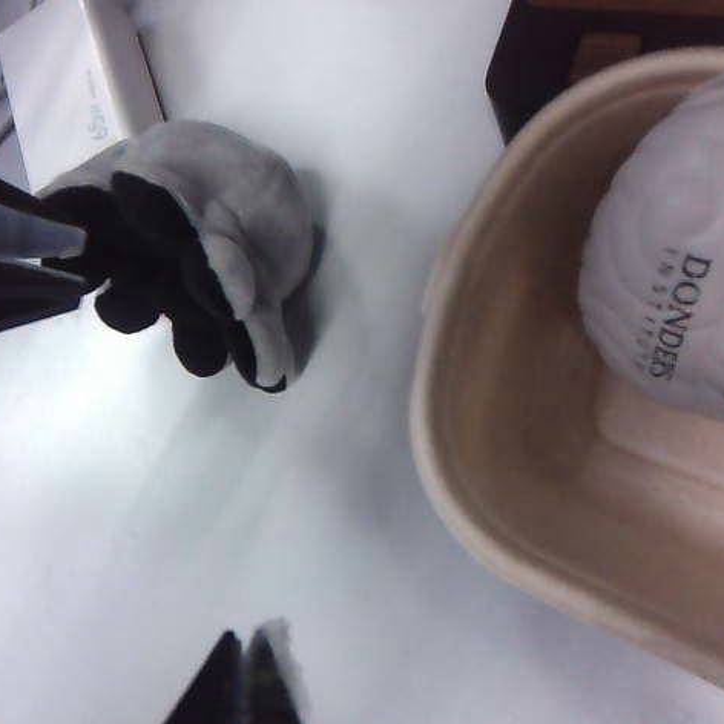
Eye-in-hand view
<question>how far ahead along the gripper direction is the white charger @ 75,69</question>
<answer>0.188 metres</answer>
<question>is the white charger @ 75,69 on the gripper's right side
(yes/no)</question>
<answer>no</answer>
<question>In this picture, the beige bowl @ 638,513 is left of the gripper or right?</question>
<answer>right</answer>
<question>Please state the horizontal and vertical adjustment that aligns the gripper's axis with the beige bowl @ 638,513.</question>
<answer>right 0.090 metres and down 0.040 metres</answer>
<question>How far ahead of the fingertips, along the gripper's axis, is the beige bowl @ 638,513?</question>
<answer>0.069 metres</answer>
